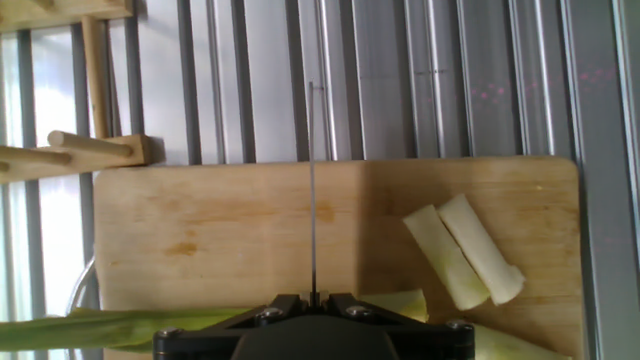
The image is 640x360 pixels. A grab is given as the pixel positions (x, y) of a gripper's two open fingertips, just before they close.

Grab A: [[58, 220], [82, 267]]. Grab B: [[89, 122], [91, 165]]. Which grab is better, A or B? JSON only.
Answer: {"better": "B", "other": "misses"}

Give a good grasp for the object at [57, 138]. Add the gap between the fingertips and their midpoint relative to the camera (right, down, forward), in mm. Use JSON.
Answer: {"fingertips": [[75, 103], [88, 186]], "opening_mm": 49, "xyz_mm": [-140, -18, 263]}

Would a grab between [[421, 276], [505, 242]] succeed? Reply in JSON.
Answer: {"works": true}

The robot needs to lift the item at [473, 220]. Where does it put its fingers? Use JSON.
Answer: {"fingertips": [[418, 277], [500, 227]]}

